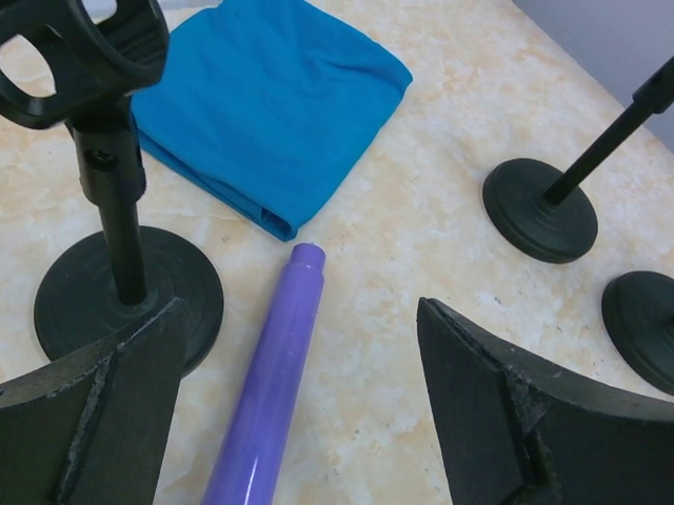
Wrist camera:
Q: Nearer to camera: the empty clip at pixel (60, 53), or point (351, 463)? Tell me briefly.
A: The empty clip at pixel (60, 53) is nearer.
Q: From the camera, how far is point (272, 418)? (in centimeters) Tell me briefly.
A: Roughly 25 centimeters from the viewpoint.
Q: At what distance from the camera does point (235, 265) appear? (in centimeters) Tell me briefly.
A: It's about 32 centimeters away.
